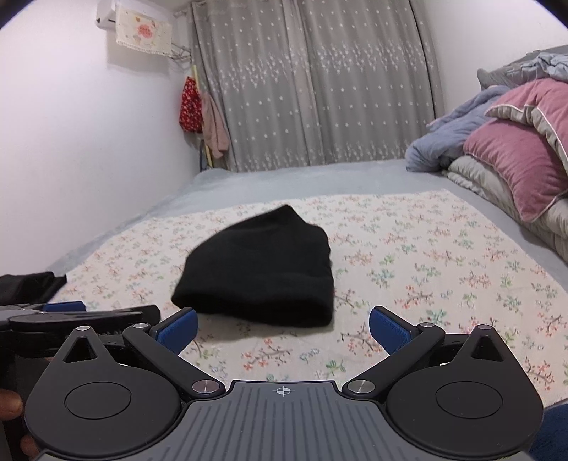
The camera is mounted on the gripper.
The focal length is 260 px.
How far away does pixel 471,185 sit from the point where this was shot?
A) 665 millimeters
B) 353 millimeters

A)

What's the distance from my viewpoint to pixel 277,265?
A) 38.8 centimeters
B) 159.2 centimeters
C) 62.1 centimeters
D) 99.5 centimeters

A)

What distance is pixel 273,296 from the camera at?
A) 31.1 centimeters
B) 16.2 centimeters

A)

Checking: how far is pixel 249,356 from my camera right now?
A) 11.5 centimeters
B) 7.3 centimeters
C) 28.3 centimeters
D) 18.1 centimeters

C)

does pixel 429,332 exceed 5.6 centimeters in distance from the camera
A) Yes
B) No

A)

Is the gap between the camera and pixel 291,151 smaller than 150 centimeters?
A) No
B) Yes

A)

